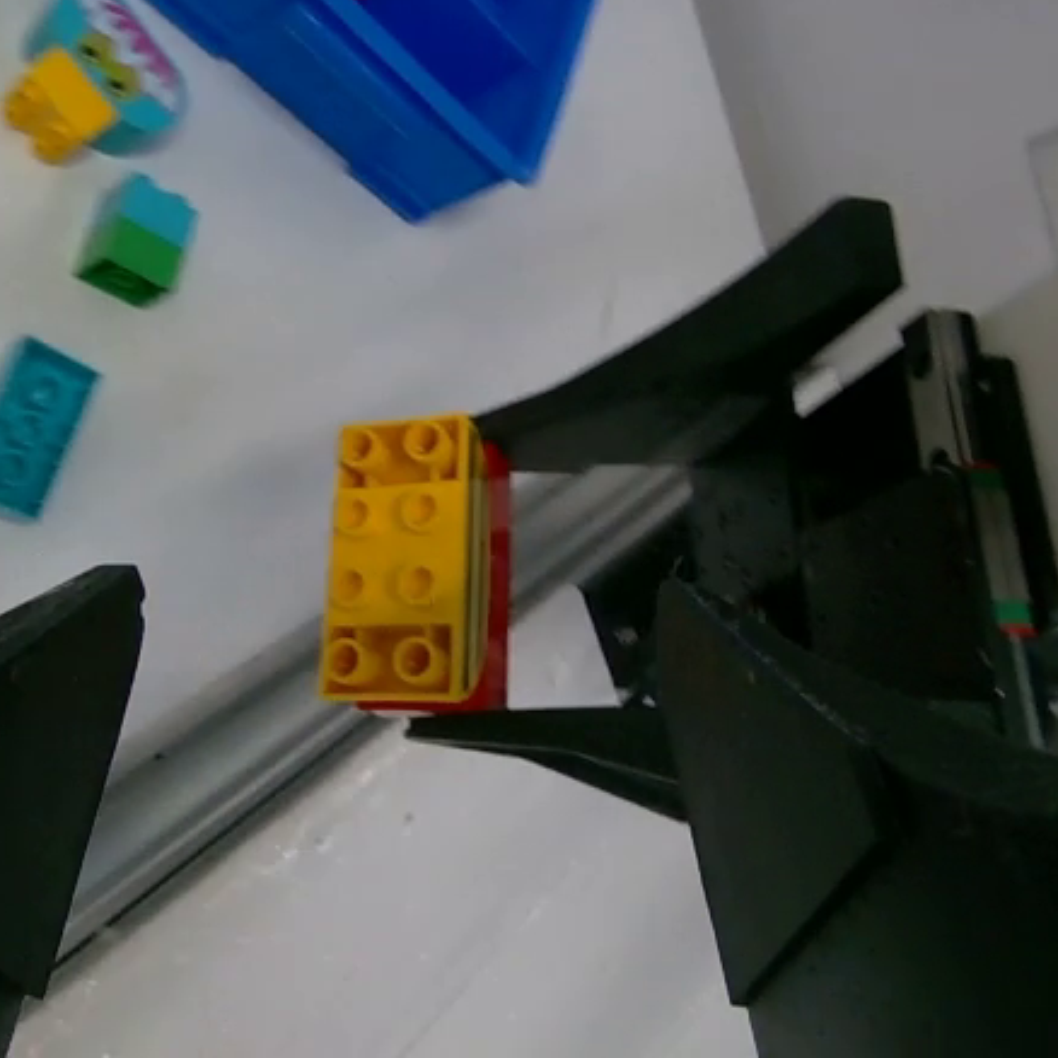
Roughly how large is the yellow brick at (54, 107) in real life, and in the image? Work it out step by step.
Physical size ≈ 3.2 cm
Endpoints: (26, 132), (87, 81)
Apparent size = sqrt((87 - 26)^2 + (132 - 81)^2) = 80 px
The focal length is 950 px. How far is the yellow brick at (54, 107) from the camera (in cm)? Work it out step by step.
Depth = focal length * physical size / apparent size = 950 * 3.2 / 80 = 38.0 cm
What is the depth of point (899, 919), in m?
0.070
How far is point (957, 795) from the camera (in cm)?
6.3
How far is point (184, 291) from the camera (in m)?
0.419
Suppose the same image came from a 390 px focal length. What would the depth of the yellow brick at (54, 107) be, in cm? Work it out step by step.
Depth = focal length * physical size / apparent size = 390 * 3.2 / 80 = 15.6 cm
